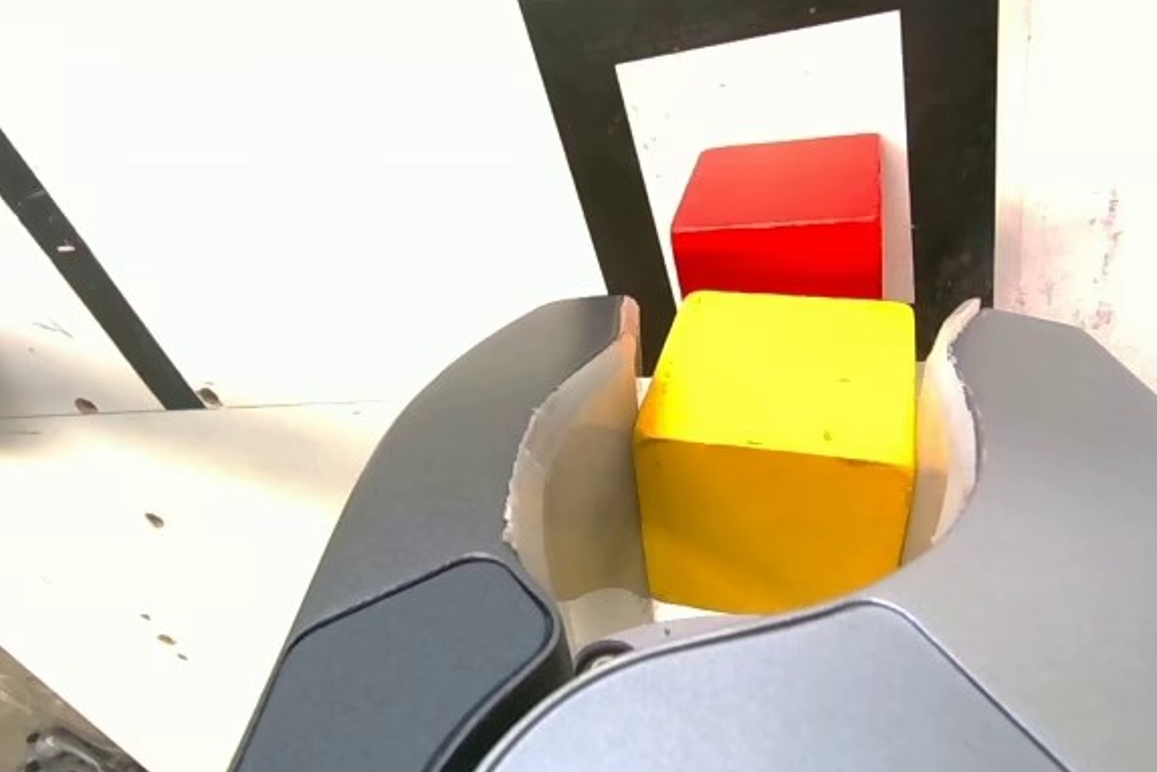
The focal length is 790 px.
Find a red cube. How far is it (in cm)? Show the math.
Location: (776, 217)
Opposite edges: (675, 216), (881, 216)
Apparent size = 881 - 675 = 206 px
Physical size ≈ 3.9 cm
Distance from the camera = focal length · physical size / apparent size = 790 · 3.9 / 206 = 15.0 cm
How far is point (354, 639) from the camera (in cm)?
6.9
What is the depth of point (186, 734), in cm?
50.9
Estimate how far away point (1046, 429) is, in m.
0.078
